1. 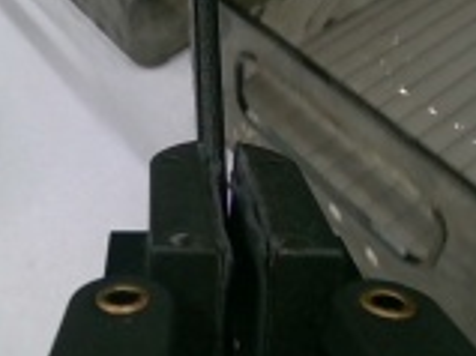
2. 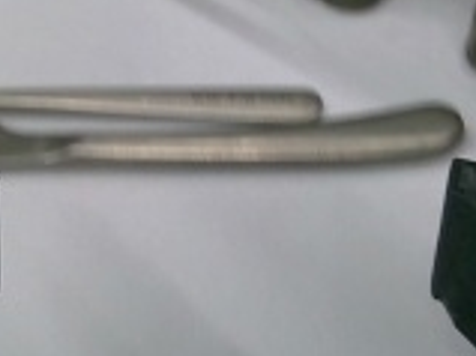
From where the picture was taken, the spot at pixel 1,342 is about 15.0 centimetres away.
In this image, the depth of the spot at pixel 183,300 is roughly 15.6 centimetres.
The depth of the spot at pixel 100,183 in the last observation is 18.0 centimetres.
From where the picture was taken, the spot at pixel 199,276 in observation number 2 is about 16.0 centimetres away.
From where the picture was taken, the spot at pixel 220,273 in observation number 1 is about 7.3 centimetres away.
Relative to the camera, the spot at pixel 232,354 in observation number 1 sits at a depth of 8.2 centimetres.
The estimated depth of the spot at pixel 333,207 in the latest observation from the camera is 17.3 centimetres.
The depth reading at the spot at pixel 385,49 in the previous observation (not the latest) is 29.4 centimetres.
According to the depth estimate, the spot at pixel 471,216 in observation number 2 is 9.5 centimetres from the camera.
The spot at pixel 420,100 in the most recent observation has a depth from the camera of 19.6 centimetres.
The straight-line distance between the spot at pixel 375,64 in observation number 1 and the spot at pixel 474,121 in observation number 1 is 4.7 centimetres.
